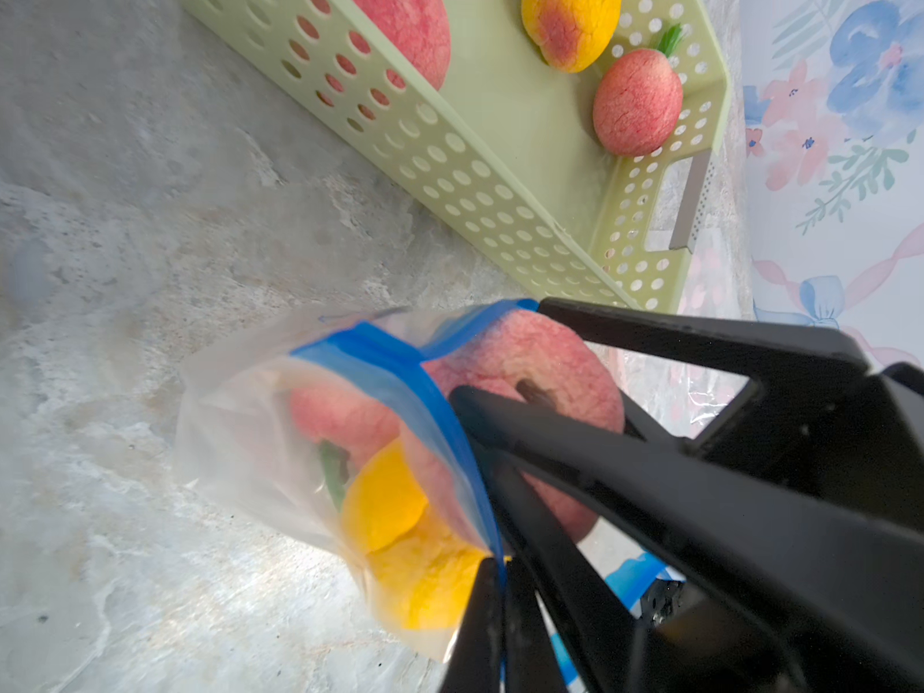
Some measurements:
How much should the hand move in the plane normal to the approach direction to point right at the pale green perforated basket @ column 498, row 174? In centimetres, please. Left: 0.3cm and up: 7.7cm
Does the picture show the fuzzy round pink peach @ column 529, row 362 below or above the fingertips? Above
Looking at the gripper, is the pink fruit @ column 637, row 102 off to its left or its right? Right
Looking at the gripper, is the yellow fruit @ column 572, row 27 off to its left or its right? Right
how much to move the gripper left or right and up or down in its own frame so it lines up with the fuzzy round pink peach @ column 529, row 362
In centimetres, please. Right: 0.6cm and up: 4.1cm
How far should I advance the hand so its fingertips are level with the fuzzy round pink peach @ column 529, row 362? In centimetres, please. 2.6cm
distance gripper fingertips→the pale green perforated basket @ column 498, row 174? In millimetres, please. 141mm
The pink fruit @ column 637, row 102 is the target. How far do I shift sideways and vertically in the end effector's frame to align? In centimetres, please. Right: 9.7cm and up: 11.3cm
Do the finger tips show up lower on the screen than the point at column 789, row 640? No
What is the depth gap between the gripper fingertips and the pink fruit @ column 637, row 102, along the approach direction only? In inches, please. 10.5in
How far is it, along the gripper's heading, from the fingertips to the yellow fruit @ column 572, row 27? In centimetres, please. 24.7cm
